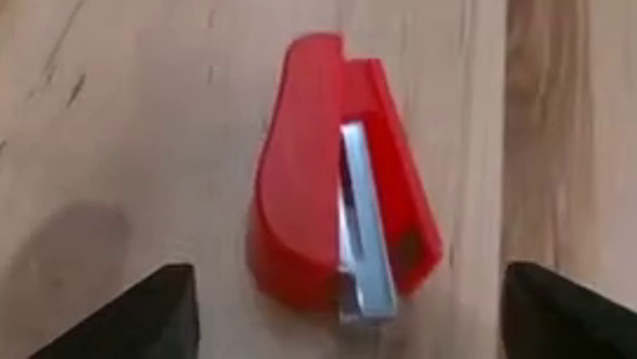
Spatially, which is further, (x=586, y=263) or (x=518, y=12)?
(x=518, y=12)

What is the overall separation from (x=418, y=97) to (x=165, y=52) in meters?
0.04

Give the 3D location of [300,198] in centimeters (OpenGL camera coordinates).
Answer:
(-0.2, -0.2, -10.2)

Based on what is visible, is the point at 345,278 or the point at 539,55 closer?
the point at 345,278

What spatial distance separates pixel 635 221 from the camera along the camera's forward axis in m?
0.13

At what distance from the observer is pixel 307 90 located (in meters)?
0.11

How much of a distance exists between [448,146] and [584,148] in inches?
0.95

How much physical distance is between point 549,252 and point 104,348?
7.3cm

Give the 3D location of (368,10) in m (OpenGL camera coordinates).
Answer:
(0.009, 0.031, -0.142)

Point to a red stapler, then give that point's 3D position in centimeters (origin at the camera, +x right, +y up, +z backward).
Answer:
(338,212), at (0.3, -0.4, -10.2)

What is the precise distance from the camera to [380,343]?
0.11 meters

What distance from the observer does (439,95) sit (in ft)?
0.44

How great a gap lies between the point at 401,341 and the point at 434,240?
0.053ft

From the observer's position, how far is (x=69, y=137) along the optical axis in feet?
0.40

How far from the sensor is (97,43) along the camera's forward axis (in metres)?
0.13

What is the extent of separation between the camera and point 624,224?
12.6 cm

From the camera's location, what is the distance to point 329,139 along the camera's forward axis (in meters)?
0.11

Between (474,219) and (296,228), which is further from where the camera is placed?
(474,219)
